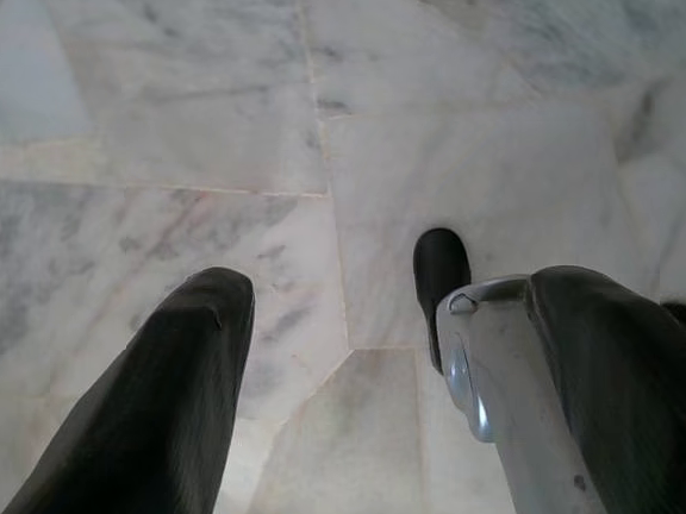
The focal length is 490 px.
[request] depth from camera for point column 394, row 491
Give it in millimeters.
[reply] Estimated at 650 millimeters.
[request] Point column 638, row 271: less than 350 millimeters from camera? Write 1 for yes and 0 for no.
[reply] 0
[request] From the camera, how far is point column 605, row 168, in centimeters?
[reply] I'd estimate 61.0 centimeters.
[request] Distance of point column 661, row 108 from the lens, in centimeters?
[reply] It's about 60.1 centimeters away.
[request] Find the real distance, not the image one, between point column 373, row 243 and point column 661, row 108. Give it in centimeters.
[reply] It's about 40.7 centimeters.
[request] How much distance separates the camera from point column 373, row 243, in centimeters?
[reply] Around 64.6 centimeters.
